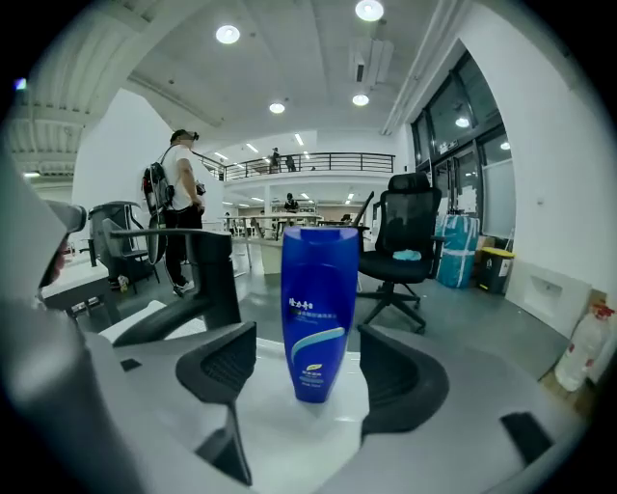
(1) Depth estimate for point (356, 123), please. (in m)
Solution: About 4.37 m from the camera.
(2) How far are point (334, 162) and point (398, 163) from each other (m)?
Solution: Approximately 2.41 m.
(3) Find the distance between point (418, 270) and the camera. (in m)
Solution: 0.66 m, roughly.
(4) Along the viewing direction, how far away is point (360, 276) (m)?
Solution: That's 1.76 m.
(5) Please give distance of point (418, 270) from point (403, 137). (in m)
Solution: I'd say 5.62 m.
